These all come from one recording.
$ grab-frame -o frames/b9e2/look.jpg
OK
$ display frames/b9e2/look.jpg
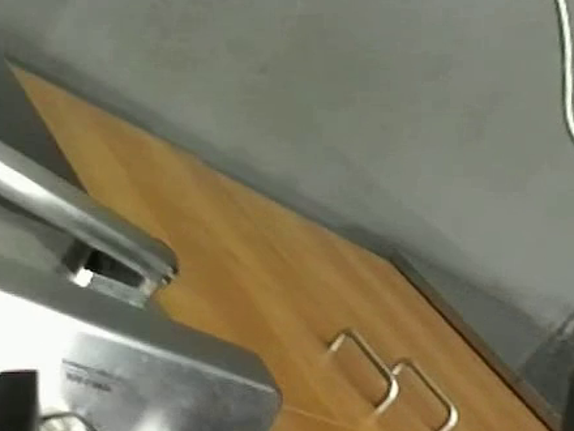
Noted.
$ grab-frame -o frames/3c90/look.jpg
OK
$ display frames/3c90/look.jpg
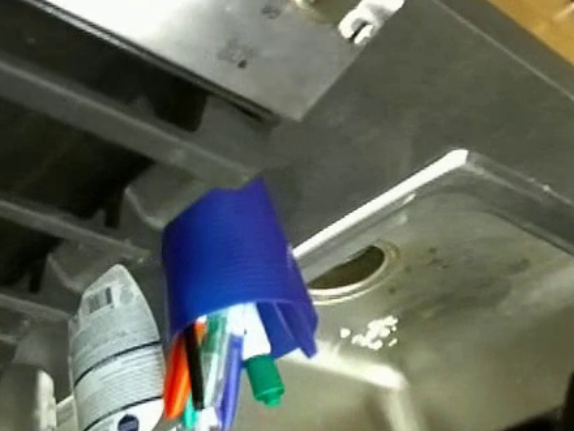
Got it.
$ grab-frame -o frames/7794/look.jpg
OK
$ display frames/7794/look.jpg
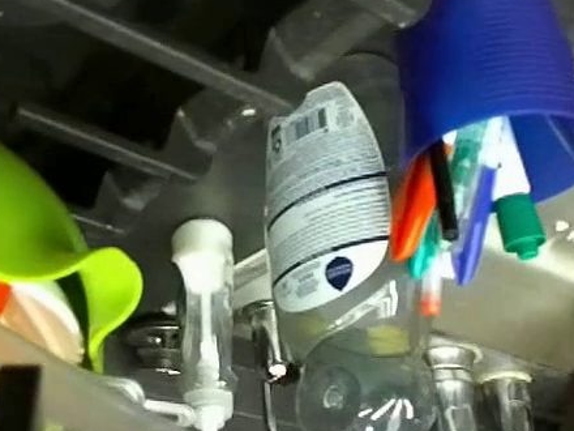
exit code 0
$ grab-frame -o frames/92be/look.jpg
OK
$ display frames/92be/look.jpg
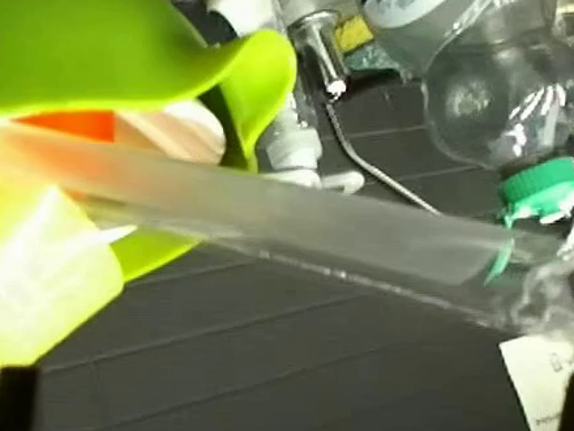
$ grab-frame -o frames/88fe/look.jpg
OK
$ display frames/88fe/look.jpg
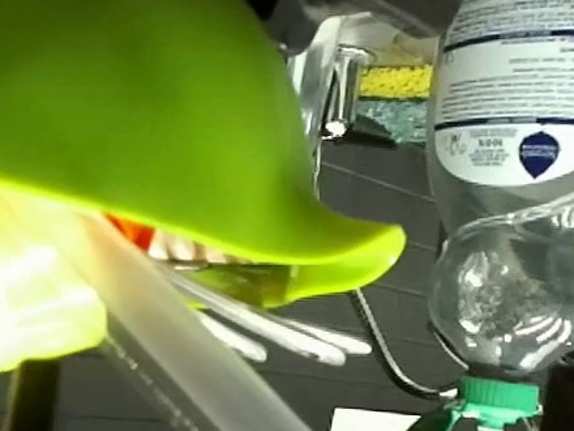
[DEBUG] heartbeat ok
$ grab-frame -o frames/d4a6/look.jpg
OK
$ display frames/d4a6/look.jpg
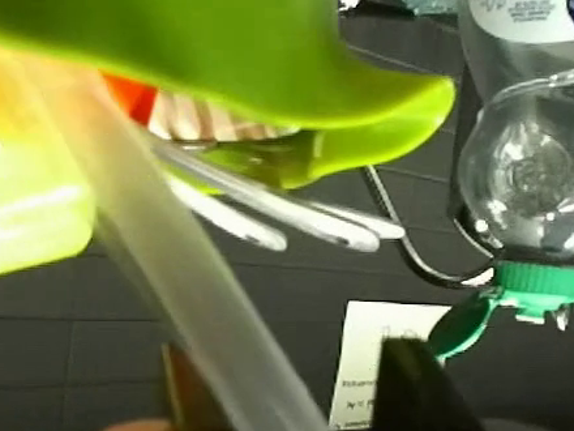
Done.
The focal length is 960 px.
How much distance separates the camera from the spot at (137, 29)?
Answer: 0.15 m
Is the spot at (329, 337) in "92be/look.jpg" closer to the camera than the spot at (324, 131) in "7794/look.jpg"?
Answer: No
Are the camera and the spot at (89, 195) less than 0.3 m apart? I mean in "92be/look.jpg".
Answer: Yes
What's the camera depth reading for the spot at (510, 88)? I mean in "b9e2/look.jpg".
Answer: 1.72 m
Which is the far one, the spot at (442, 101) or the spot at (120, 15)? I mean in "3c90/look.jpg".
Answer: The spot at (442, 101)
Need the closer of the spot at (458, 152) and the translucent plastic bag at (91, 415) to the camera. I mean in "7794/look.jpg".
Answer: The translucent plastic bag at (91, 415)
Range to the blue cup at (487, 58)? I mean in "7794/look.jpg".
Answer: 0.40 m
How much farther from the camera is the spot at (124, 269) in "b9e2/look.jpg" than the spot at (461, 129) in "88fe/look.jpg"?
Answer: 0.10 m
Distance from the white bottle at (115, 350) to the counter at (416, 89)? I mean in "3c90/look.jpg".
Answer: 0.22 m
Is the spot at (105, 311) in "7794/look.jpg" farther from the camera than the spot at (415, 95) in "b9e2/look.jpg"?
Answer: No
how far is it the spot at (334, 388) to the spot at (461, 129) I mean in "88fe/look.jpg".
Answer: 0.54 m
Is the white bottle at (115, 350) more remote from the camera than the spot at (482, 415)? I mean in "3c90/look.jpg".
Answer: No
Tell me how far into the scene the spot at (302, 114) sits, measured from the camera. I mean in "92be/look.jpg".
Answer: 0.56 m
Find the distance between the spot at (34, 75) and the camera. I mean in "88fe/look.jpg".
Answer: 0.18 m
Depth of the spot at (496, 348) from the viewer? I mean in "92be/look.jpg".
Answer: 0.90 m
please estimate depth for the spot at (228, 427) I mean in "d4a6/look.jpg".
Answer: 0.13 m
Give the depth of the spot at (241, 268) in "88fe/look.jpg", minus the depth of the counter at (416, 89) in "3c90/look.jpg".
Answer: -0.25 m
